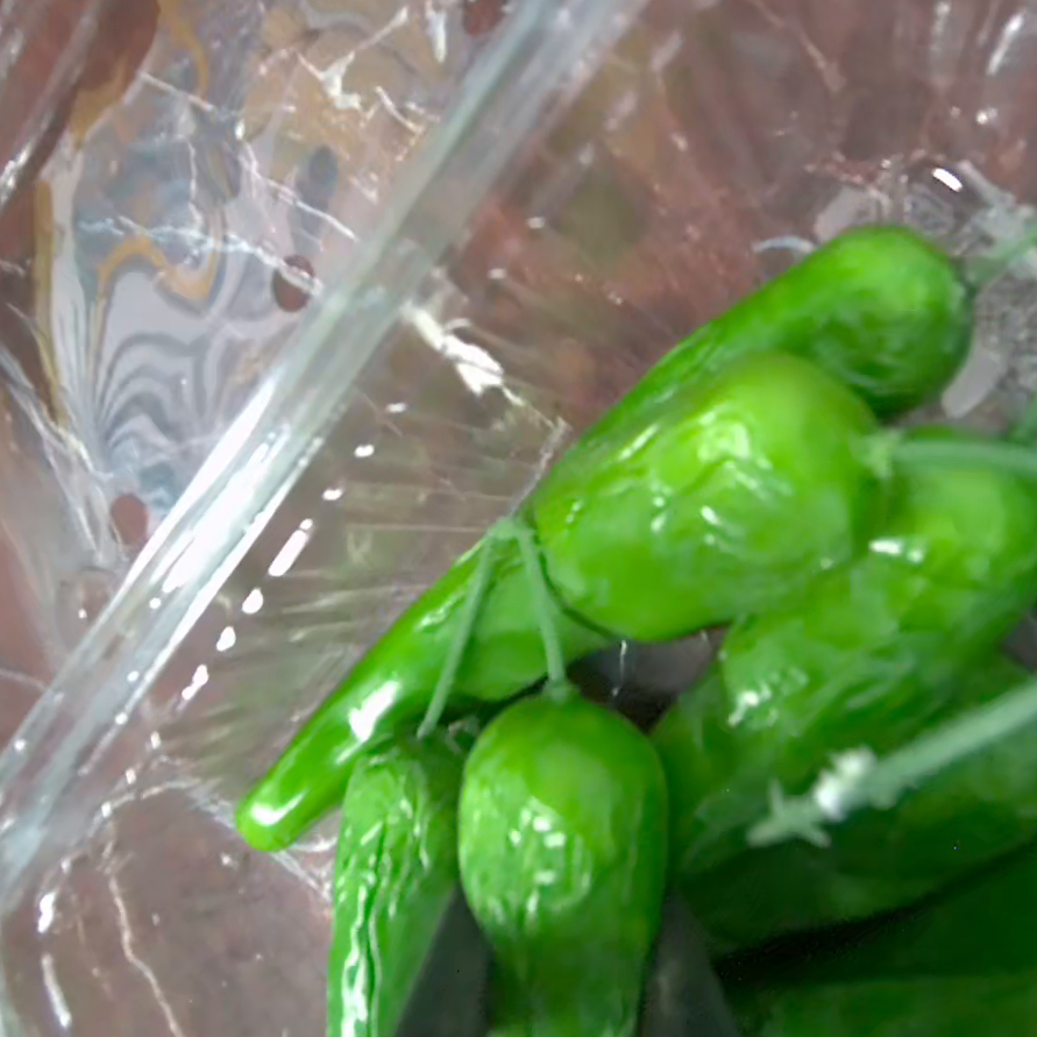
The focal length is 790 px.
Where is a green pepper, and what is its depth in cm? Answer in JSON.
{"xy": [560, 809], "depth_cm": 7.6}
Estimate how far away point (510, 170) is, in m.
0.14
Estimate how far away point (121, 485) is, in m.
0.17
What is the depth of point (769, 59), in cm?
11.9
